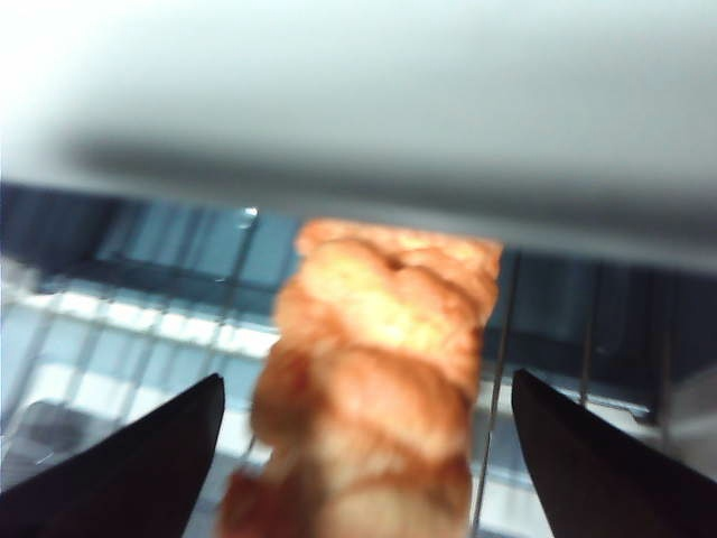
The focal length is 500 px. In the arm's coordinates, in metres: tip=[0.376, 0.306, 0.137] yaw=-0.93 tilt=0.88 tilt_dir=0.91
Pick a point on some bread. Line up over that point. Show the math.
Bread: at (375, 382)
Going straight down, the gripper lands at: (371, 388)
Offset right in the image ≈ 0.006 m
Offset up in the image ≈ -0.003 m
Image right, in the arm's axes = (cos(yaw), sin(yaw)) = (cos(-0.93), sin(-0.93)) = (0.598, -0.802)
Image up, in the arm's axes = (-sin(yaw), cos(yaw)) = (0.802, 0.598)
Move = offset right × image right + offset up × image up = 0.006 × (0.598, -0.802) + (-0.003) × (0.802, 0.598) = (0.001, -0.007) m
New position = tip + move = (0.376, 0.306) + (0.001, -0.007) = (0.377, 0.299) m
Length of the move = √(0.001² + (-0.007)²) = 0.007 m
Lined up to begin with (within 0.02 m)? 0.007 < 0.02, so yes
